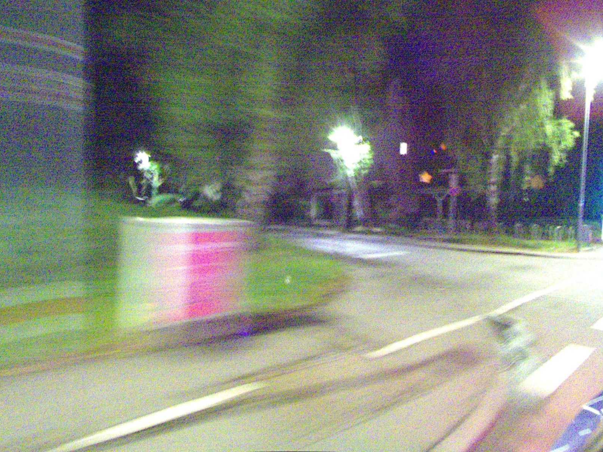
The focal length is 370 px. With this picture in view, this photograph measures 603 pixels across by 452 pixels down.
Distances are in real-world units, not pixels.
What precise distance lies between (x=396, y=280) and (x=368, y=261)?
2.37 m

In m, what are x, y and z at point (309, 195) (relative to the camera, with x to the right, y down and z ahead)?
(0.76, -2.81, 35.46)

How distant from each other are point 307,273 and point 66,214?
4.43 metres

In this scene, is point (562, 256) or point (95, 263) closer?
point (95, 263)

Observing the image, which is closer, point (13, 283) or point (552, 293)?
point (13, 283)

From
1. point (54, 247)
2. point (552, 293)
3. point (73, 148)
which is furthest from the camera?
point (73, 148)

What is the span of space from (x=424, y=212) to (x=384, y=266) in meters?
22.2

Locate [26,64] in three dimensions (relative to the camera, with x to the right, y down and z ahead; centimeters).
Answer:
(-134, -76, 179)

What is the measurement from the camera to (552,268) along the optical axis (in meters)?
11.2

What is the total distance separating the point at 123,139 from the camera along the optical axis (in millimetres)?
10824

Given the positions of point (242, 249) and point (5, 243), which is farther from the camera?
point (242, 249)

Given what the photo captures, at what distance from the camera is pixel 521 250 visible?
1519cm

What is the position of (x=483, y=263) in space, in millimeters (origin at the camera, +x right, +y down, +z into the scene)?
(5626, 1112, 11670)

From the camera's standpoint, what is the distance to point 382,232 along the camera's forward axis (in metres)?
22.4

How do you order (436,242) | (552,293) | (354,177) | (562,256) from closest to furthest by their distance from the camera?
(552,293)
(562,256)
(436,242)
(354,177)

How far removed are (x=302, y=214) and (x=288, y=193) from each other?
380cm

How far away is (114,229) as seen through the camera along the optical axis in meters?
6.71

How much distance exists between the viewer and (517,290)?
772 cm

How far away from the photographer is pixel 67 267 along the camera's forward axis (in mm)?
5313

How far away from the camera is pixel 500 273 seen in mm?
9946

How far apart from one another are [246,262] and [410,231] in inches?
732

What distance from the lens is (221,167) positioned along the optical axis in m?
6.11

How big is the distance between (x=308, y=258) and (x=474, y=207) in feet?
100
